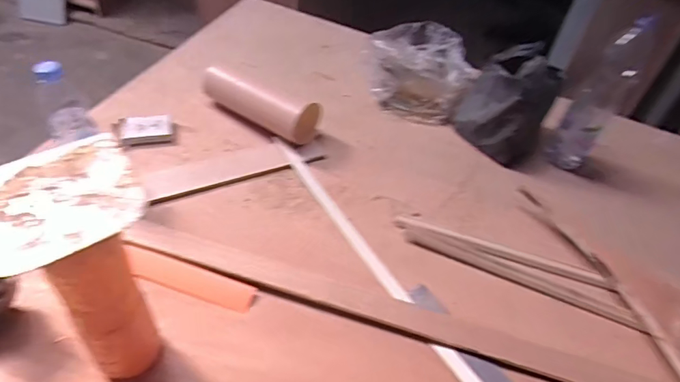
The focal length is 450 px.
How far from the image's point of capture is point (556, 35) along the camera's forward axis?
7.695 feet

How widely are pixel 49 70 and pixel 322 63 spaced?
63.3 centimetres

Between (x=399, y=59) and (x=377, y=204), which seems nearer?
(x=377, y=204)

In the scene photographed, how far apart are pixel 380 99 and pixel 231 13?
52.7 cm

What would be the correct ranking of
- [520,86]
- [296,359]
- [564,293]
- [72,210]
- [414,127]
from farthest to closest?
[414,127] → [520,86] → [564,293] → [296,359] → [72,210]

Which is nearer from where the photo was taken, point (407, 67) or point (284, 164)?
point (284, 164)

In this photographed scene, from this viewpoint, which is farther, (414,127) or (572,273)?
(414,127)

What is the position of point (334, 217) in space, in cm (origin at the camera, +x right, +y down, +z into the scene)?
(-1.1, 4.8, 82.8)

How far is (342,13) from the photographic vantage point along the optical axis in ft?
6.632

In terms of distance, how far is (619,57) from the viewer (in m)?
0.857

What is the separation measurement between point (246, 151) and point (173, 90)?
0.853ft

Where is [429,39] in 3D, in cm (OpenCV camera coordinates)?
(22.2, -37.3, 112.0)

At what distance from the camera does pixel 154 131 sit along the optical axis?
914 millimetres

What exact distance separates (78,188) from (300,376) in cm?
39.5

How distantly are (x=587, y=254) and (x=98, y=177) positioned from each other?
755 millimetres

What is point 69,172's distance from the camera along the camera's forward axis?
42.2 cm

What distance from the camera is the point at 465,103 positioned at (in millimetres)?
1013

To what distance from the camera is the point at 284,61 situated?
1174 millimetres

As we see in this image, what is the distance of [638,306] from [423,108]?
0.577m

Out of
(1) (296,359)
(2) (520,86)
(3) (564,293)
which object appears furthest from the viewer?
(2) (520,86)

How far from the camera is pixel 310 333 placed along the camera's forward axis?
2.238ft

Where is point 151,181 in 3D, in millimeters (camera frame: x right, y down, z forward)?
(-340, -18, 817)

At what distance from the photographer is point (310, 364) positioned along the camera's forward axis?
65.3cm
